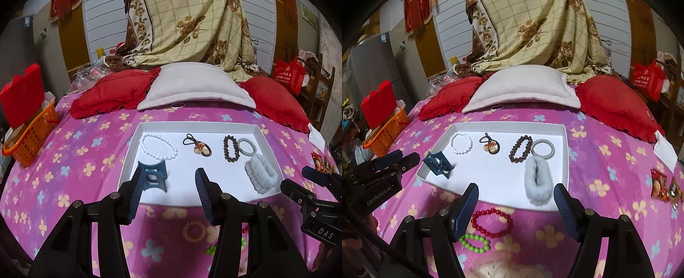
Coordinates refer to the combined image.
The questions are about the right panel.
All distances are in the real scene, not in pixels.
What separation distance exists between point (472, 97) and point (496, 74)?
153 mm

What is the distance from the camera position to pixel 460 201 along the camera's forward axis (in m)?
0.085

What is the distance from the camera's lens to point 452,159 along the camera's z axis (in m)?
0.323

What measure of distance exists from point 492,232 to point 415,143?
46.0cm

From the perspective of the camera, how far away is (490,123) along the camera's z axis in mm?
362

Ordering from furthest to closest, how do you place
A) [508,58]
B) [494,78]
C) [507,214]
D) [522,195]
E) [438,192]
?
[508,58] → [494,78] → [438,192] → [522,195] → [507,214]

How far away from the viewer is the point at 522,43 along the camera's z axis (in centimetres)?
69.5

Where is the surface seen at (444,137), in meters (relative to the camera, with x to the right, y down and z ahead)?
(-0.213, -0.043, 0.363)

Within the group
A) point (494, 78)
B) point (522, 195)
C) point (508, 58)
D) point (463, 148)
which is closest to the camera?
point (522, 195)

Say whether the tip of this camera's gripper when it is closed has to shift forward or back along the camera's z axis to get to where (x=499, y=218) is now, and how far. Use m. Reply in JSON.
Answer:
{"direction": "forward", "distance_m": 0.081}

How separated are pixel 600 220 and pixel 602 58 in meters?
1.083

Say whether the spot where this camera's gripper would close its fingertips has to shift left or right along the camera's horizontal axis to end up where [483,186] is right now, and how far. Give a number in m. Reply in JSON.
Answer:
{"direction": "left", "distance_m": 0.064}

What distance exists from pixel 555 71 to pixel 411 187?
0.678 metres

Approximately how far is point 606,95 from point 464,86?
58.6cm

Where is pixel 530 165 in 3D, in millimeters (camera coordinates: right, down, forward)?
(27, 24, 225)

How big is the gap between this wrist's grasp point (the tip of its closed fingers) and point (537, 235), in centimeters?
11.7

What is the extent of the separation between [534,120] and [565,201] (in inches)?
13.10

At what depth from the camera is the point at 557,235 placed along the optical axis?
17.5 cm

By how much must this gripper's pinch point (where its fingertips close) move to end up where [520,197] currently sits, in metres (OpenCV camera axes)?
(0.010, 0.047, 0.102)

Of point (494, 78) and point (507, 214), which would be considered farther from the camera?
point (494, 78)

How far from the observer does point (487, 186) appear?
259 millimetres

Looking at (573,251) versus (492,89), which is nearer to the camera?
(573,251)

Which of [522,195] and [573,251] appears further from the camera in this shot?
[522,195]

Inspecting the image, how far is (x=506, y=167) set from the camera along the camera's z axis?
0.284m

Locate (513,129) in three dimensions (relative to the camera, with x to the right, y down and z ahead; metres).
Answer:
(-0.001, -0.061, 0.352)

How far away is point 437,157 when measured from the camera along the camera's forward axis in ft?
0.850

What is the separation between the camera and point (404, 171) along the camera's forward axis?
0.119 meters
